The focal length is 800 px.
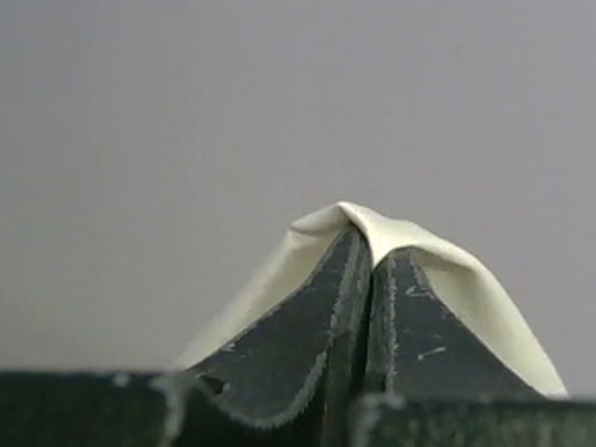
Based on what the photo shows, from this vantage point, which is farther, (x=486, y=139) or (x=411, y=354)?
(x=486, y=139)

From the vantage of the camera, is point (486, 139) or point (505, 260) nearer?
point (486, 139)

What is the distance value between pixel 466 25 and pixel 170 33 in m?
0.155

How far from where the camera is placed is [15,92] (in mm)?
469

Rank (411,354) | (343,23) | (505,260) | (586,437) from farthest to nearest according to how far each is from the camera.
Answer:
(505,260), (343,23), (411,354), (586,437)

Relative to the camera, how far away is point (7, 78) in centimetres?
46.2

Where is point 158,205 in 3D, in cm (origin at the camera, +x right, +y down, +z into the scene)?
(-8.6, -1.3, 52.2)

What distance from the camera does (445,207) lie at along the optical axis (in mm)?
496

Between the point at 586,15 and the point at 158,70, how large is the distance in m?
0.231

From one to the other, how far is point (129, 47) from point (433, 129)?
0.173 metres

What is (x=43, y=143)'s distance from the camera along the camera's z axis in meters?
0.496

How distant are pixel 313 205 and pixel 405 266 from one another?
1.276ft

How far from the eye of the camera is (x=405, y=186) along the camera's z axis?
1.601ft

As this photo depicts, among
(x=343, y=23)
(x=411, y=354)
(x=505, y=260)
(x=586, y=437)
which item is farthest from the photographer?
(x=505, y=260)

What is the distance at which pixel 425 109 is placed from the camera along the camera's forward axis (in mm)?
441

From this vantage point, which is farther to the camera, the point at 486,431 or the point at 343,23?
the point at 343,23

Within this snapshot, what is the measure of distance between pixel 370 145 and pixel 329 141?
2.4 centimetres

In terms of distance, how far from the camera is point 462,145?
0.458 meters

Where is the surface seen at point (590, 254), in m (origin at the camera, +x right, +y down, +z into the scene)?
(0.194, 0.021, 0.514)

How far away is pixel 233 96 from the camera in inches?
17.80

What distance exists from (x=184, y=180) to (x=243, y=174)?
3.7 centimetres

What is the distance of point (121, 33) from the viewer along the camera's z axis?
43.0cm

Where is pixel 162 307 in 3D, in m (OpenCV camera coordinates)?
(-0.095, 0.058, 0.600)
